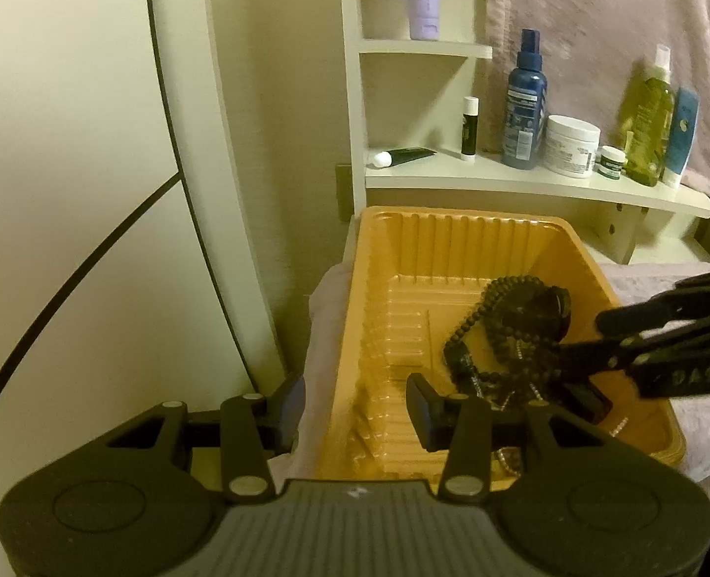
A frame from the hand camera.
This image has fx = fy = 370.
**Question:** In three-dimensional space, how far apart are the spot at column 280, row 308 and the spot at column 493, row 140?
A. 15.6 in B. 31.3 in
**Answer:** A.

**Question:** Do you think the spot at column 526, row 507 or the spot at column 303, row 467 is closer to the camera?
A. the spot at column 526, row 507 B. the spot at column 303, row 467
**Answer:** A.

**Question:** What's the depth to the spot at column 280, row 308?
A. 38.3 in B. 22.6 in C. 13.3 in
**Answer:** B.

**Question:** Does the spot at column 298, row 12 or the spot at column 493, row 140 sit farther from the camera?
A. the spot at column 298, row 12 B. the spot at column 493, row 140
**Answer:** B.

